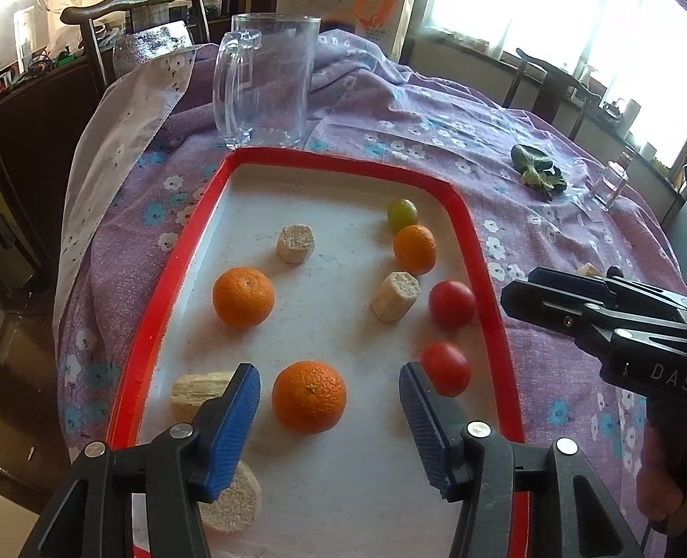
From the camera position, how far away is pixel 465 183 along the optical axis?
0.334 m

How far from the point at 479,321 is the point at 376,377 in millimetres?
88

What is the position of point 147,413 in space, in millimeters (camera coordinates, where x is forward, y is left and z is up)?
(130, 102, -70)

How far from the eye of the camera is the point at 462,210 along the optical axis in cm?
25.5

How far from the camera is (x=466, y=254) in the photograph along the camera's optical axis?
0.237 metres

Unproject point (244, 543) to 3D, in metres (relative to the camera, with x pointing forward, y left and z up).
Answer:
(0.106, 0.047, -0.128)

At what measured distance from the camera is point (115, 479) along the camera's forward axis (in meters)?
0.051

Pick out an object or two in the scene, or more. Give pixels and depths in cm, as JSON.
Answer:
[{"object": "purple flowered tablecloth", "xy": [427, 120], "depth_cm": 44.5}, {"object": "green grape", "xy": [402, 212], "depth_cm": 24.2}]

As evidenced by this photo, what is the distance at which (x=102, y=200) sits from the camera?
0.232 metres

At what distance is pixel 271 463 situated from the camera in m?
0.135

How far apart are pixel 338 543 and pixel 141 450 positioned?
0.112 meters

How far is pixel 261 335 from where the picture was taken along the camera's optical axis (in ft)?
0.588

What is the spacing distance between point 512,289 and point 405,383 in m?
0.071

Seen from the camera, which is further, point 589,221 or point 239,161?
point 589,221

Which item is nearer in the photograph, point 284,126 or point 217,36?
point 284,126

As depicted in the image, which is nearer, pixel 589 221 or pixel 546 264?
pixel 546 264

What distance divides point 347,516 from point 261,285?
0.133 metres

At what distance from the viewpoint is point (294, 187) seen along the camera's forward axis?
0.266 metres
